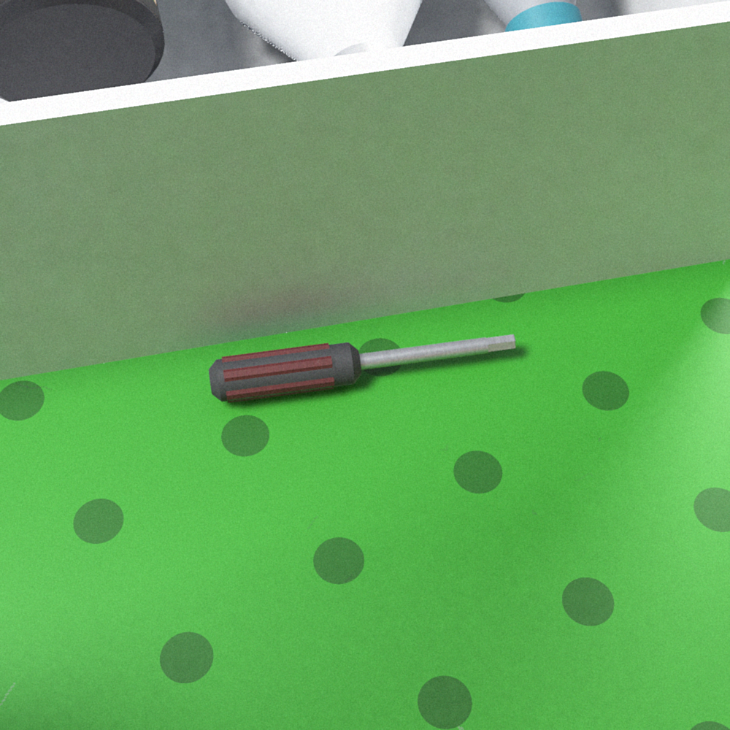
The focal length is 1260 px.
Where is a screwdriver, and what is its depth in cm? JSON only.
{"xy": [325, 366], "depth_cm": 42.8}
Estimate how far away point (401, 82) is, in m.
0.36
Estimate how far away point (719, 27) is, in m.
0.37
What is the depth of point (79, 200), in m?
0.38
